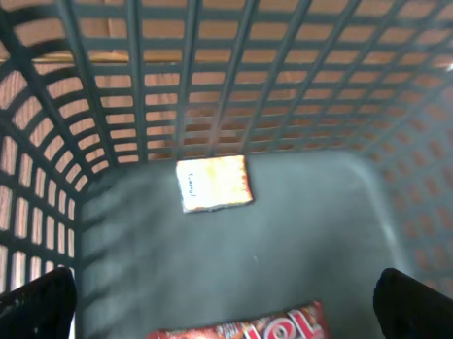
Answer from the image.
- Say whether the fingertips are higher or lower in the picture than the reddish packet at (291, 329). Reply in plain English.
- In the picture, the fingertips appear higher than the reddish packet at (291, 329).
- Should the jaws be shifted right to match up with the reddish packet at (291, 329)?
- Yes.
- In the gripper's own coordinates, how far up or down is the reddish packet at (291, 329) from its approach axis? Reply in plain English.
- The gripper's vertical error to the reddish packet at (291, 329), expressed in its own frame, is 0.192 m down.
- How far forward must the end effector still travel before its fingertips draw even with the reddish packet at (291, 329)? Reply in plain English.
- The approach-axis offset between the TCP and the reddish packet at (291, 329) is 0.133 m.
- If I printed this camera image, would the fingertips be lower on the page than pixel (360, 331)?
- No.
